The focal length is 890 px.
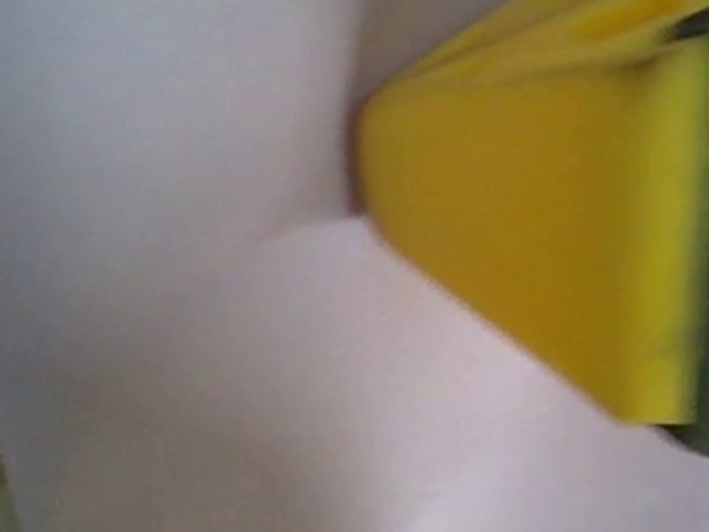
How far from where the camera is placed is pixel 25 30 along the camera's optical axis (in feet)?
0.241

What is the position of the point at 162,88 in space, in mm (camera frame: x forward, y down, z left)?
(81, -15, 17)

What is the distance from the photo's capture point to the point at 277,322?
92 millimetres

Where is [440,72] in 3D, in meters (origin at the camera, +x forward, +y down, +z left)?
(0.085, -0.018, -0.008)

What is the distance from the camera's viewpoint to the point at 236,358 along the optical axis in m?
0.089

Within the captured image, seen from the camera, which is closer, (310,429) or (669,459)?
(310,429)

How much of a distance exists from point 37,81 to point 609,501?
0.334 feet

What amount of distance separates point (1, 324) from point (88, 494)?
1.8cm

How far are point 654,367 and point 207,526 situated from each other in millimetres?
47

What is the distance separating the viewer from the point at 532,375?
0.118 m

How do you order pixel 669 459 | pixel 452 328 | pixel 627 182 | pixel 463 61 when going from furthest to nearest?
pixel 669 459
pixel 452 328
pixel 463 61
pixel 627 182

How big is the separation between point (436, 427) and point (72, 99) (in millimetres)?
56

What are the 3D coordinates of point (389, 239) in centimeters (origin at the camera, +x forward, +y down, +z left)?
(9.3, -0.3, -0.4)

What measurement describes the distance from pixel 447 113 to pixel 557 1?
0.024m

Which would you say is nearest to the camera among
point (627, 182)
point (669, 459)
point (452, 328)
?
point (627, 182)

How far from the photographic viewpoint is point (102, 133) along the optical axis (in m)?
0.078

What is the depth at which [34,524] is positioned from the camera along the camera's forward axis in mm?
79

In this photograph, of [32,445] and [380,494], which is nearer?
[32,445]

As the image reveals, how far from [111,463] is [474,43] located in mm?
54

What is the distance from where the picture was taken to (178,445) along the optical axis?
87mm

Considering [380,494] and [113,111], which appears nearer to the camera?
[113,111]

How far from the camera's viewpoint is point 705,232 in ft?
0.211

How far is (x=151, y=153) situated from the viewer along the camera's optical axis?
0.081 meters
